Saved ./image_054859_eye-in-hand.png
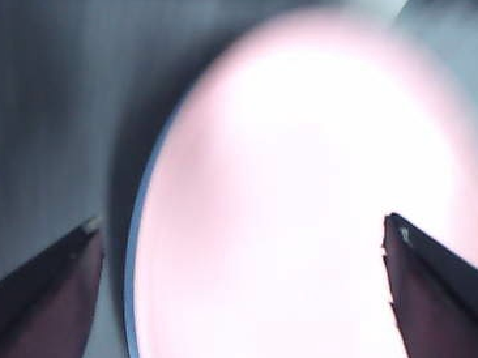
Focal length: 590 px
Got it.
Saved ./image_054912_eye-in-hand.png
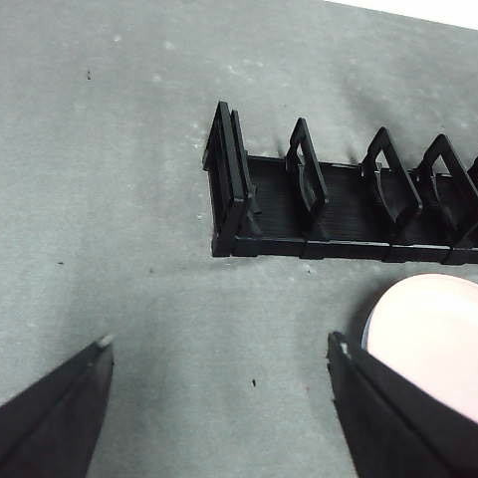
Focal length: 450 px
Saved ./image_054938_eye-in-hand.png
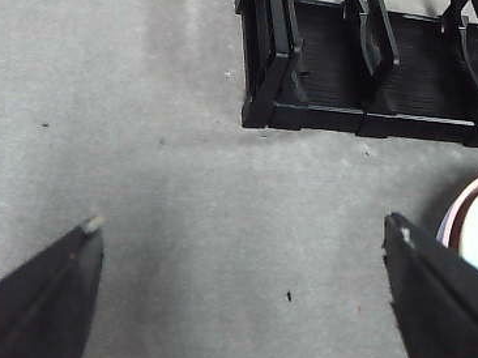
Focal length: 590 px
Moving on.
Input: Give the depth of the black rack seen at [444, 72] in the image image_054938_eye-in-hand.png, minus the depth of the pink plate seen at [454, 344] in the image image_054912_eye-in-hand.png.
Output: 7.0cm.
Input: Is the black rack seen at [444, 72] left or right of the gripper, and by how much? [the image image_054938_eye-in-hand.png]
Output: Right 15.5cm.
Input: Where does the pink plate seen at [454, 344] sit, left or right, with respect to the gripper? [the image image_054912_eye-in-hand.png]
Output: Right.
